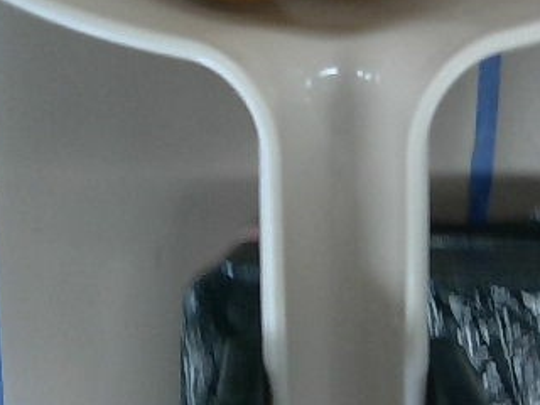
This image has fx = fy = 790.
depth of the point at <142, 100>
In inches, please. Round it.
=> That's 14 in.
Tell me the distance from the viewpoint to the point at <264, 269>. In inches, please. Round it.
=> The point at <264, 269> sits about 6 in away.
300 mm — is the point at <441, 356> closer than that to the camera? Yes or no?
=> Yes
